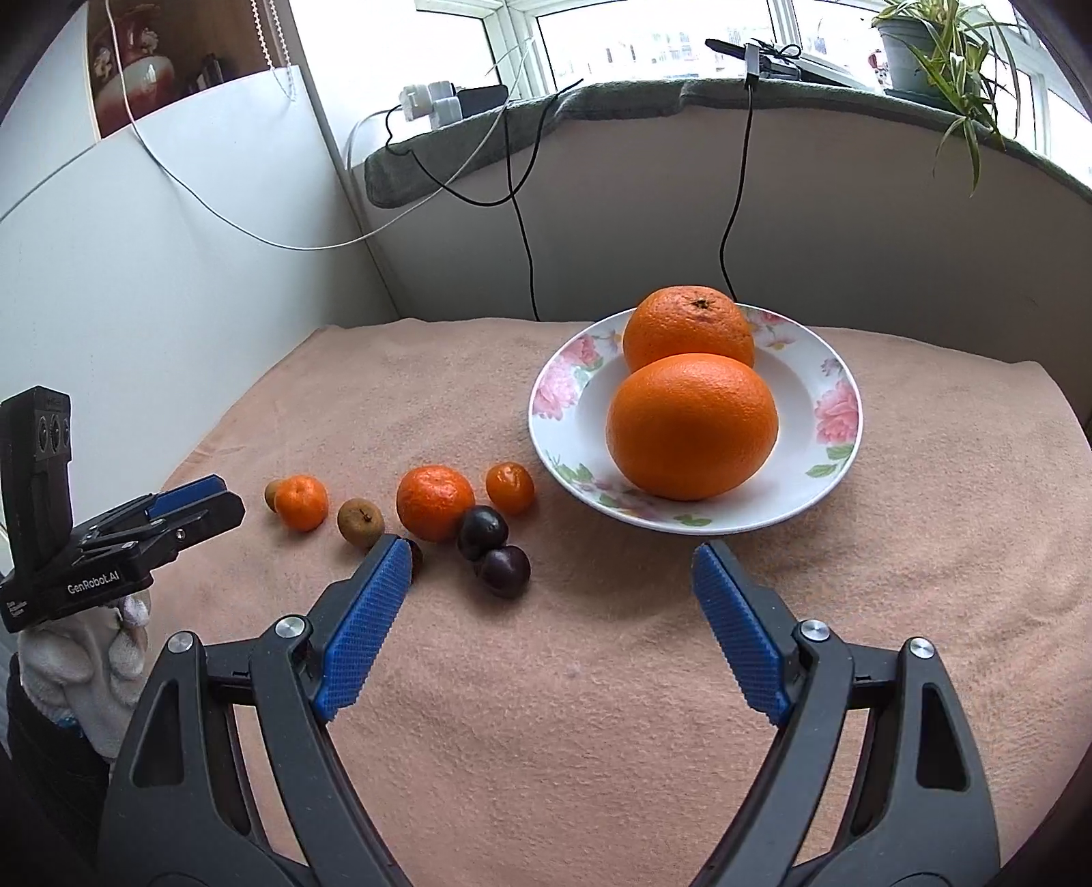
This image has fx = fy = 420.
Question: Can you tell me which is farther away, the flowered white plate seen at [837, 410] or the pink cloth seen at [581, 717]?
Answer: The flowered white plate

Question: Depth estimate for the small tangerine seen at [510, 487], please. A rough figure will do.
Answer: Approximately 0.21 m

